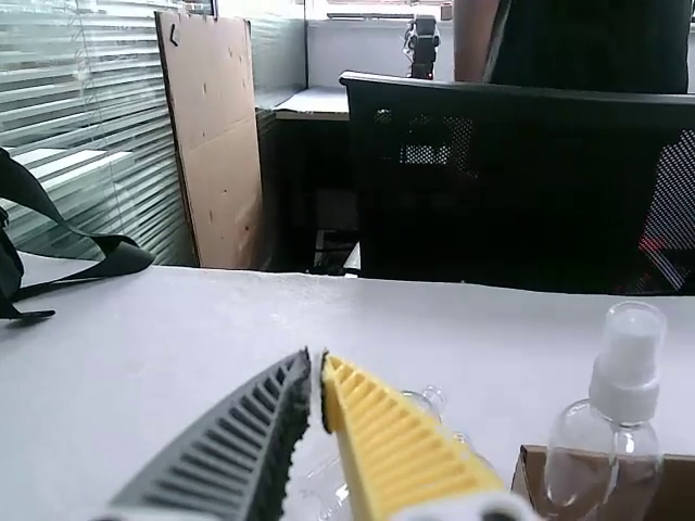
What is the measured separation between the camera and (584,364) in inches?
13.48

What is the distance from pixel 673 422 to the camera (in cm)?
29.4
